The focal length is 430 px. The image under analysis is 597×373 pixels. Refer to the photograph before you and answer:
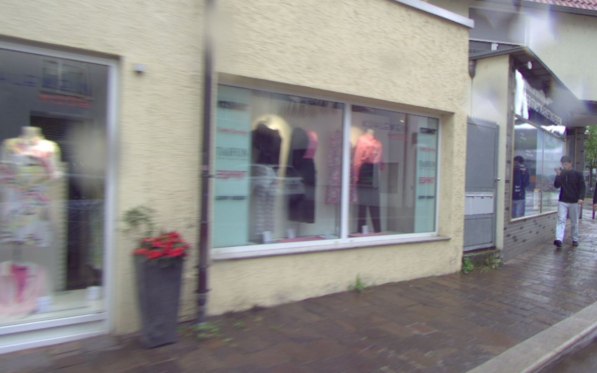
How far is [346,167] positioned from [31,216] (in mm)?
3369

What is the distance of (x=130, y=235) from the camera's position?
12.7 ft

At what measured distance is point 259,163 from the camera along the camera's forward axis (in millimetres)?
5331

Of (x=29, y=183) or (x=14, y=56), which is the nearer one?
(x=29, y=183)

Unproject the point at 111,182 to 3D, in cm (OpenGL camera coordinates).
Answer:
(-161, 3, -381)

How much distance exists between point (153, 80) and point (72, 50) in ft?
2.19

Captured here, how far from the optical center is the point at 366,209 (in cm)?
650

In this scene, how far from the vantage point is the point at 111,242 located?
3.82 metres

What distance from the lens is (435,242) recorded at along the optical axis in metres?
6.09

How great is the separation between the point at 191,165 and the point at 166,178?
26 cm

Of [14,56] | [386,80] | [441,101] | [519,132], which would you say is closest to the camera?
[14,56]

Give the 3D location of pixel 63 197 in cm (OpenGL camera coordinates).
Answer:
(-239, -11, -452)

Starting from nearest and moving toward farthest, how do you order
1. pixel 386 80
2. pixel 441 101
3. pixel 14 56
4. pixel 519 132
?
pixel 14 56 → pixel 386 80 → pixel 441 101 → pixel 519 132

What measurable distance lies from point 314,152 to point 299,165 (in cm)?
61

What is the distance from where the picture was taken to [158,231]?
3.95 m

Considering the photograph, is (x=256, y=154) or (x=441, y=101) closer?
(x=256, y=154)

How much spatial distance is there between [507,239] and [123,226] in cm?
623

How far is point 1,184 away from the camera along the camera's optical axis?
390cm

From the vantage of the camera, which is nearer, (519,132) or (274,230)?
(274,230)

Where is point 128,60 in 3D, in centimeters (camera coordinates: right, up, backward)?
(-149, 107, -386)

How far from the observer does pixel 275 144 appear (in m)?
5.29

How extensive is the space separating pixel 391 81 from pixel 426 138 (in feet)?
3.87

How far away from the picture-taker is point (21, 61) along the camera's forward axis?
14.3 feet
